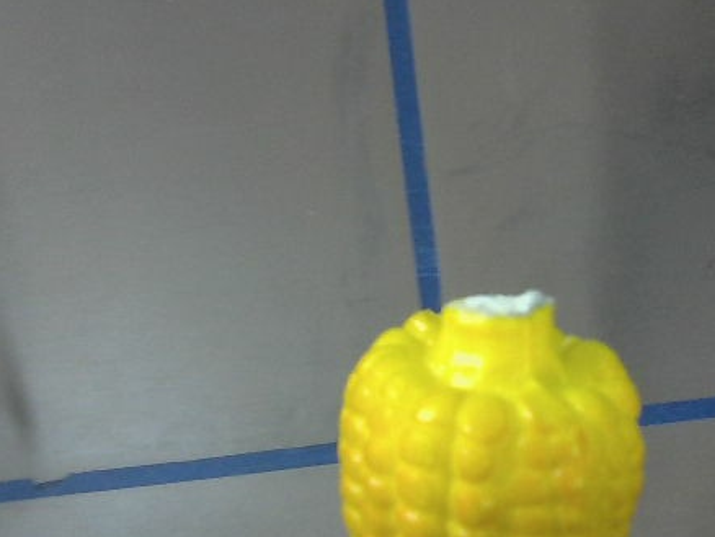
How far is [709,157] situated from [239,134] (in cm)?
19.9

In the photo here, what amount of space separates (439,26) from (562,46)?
5.1cm

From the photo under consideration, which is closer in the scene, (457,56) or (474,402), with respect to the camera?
(474,402)

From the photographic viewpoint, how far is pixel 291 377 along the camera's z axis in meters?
0.337

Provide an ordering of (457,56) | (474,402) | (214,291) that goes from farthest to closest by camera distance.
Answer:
1. (214,291)
2. (457,56)
3. (474,402)

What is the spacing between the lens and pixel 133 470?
34.8 centimetres

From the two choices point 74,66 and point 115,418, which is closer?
point 74,66

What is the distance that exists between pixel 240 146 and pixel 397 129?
0.066m

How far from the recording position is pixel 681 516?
1.108 ft

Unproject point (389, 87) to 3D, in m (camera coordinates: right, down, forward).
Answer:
(0.013, -0.075, 0.314)

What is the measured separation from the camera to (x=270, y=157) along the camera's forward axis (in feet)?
1.053

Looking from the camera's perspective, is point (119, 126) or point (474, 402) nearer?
point (474, 402)

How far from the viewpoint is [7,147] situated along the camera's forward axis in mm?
326

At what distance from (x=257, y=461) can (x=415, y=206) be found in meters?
0.134

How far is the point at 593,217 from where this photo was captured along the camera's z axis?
319mm

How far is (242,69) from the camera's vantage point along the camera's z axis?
1.034ft

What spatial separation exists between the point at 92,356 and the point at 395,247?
0.461 ft

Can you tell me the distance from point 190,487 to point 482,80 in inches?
8.67

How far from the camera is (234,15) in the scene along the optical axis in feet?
1.023

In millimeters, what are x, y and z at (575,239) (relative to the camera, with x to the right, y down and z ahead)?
(94, -13, 321)

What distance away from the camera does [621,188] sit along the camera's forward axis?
1.037 feet

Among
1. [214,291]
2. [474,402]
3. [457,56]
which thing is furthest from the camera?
[214,291]

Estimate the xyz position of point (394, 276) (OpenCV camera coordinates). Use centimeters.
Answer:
(1.6, 0.4, 32.7)
